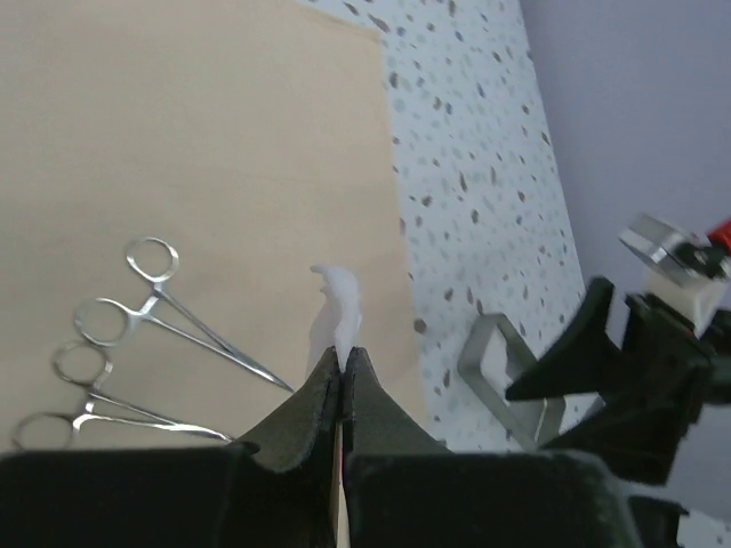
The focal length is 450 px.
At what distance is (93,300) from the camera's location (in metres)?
0.260

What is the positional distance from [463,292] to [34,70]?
423mm

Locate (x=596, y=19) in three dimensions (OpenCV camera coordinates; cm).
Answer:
(34.2, -39.4, 67.2)

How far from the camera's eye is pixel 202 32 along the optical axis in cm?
32.4

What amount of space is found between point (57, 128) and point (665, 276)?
0.388 meters

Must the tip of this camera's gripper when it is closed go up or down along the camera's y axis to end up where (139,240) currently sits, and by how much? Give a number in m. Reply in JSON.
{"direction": "up", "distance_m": 0.048}

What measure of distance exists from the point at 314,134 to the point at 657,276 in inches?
11.33

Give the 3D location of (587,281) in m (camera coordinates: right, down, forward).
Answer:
(0.379, 0.006, 0.781)

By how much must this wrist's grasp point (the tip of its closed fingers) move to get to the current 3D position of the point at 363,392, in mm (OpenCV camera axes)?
(6, 2, -46)

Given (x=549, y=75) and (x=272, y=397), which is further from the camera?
(x=549, y=75)

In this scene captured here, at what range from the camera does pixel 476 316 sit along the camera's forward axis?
0.534 m

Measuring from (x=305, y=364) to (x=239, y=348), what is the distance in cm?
5.9

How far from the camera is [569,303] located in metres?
0.715

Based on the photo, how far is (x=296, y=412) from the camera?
0.090 metres

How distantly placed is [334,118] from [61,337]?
27.6cm

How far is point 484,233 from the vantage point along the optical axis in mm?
566

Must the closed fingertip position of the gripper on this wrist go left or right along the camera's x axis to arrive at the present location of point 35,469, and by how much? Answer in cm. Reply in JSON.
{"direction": "left", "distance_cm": 1.7}

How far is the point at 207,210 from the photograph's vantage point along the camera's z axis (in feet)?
1.030

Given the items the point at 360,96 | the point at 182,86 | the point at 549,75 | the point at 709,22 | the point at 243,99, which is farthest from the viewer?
the point at 549,75

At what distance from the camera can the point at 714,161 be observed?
0.623 metres

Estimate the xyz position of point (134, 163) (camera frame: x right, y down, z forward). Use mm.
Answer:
(-153, -73, 284)

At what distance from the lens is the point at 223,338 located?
1.026ft

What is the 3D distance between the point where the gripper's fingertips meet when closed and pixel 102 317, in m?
0.191

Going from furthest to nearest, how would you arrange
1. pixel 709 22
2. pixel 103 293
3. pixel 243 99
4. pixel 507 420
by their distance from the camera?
1. pixel 709 22
2. pixel 507 420
3. pixel 243 99
4. pixel 103 293

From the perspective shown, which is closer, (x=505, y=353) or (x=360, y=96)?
(x=360, y=96)

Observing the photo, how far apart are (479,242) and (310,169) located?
0.848ft

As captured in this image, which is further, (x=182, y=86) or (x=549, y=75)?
(x=549, y=75)
